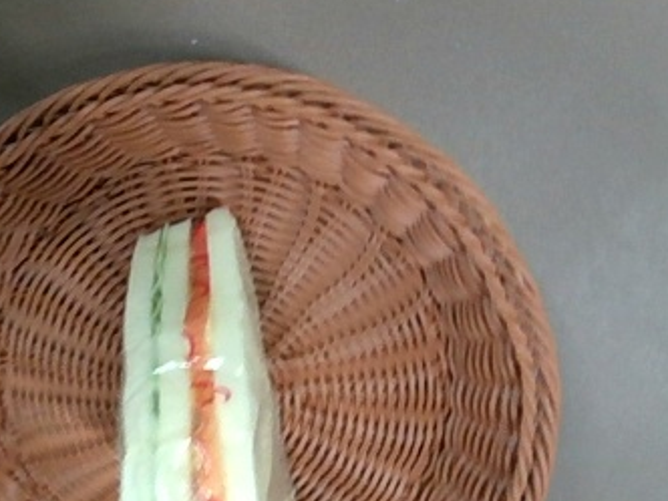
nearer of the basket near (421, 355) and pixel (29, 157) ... pixel (29, 157)
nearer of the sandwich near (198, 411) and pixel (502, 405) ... the sandwich near (198, 411)
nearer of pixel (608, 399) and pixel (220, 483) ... pixel (220, 483)
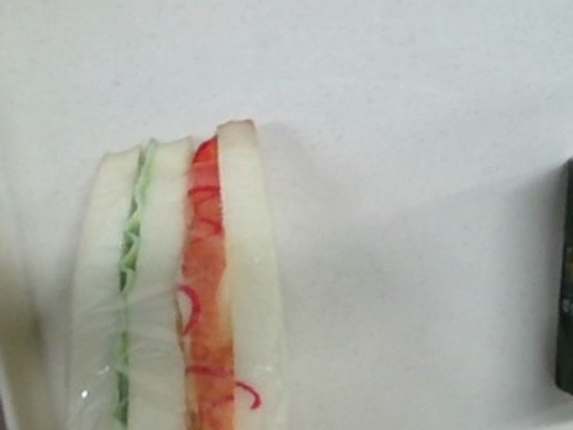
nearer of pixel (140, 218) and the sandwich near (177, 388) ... the sandwich near (177, 388)
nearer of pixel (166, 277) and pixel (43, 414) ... pixel (166, 277)
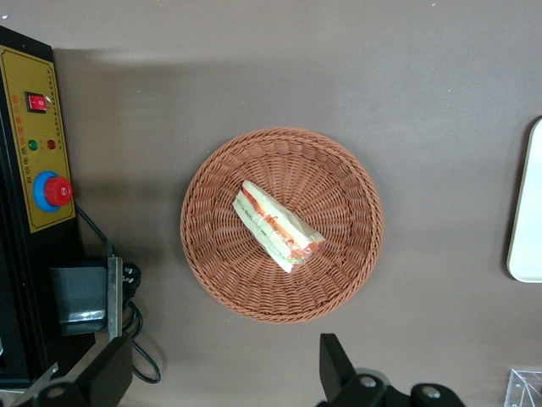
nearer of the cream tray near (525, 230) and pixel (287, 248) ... pixel (287, 248)
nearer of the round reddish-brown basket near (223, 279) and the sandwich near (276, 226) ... the sandwich
